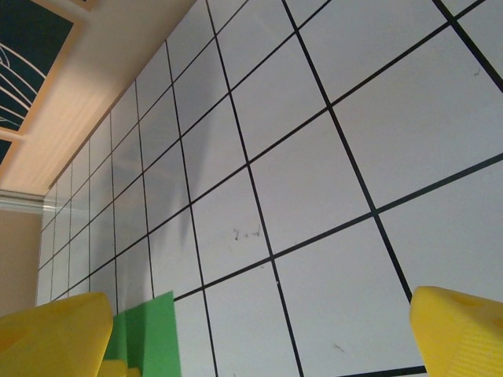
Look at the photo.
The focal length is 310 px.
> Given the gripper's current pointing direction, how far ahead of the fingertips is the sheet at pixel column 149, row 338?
19.5 cm
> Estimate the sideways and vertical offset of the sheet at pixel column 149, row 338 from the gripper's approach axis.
13.0 cm left, 26.3 cm down
